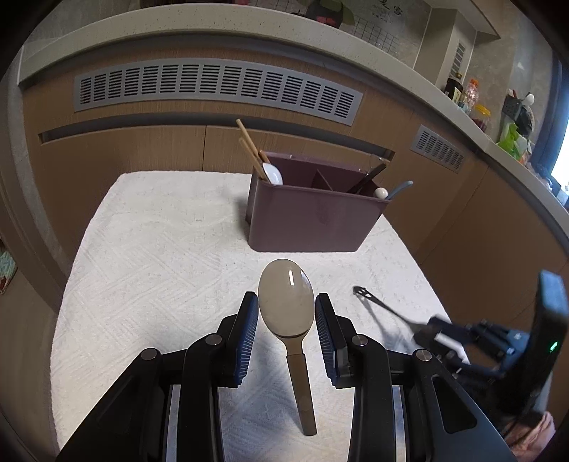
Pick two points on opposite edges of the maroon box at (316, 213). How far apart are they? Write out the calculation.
True span ~ 13.3 cm
Edge pixels: (312, 251), (322, 160)
Apparent span = sqrt((322 - 312)**2 + (251 - 160)**2) = 92 px
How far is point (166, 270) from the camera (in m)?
0.23
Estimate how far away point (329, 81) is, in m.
0.33
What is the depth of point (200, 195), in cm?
34.6
